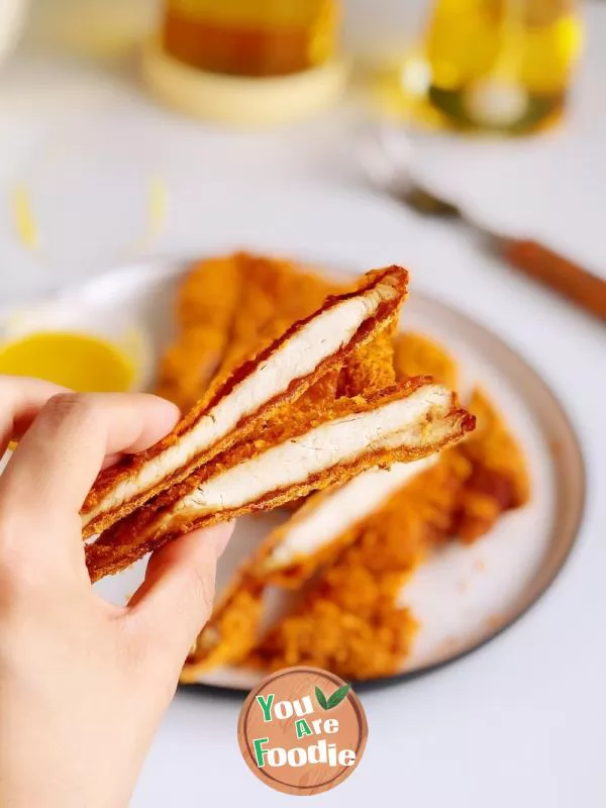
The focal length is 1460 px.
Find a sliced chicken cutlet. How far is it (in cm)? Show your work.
Pixel: (292, 466)
Edge pixels: (89, 550), (456, 402)
Apparent size = sqrt((456 - 89)^2 + (550 - 402)^2) = 396 px
Real size: about 12.0 cm
Depth = focal length * real size / apparent size = 1460 * 12.0 / 396 = 44.2 cm
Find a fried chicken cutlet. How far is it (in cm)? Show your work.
Pixel: (248, 397)
Edge pixels: (85, 521), (406, 276)
Apparent size = sqrt((406 - 85)^2 + (521 - 276)^2) = 404 px
Real size: about 12.0 cm
Depth = focal length * real size / apparent size = 1460 * 12.0 / 404 = 43.4 cm
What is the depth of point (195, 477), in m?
0.441
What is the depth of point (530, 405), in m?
0.603
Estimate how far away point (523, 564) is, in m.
0.555
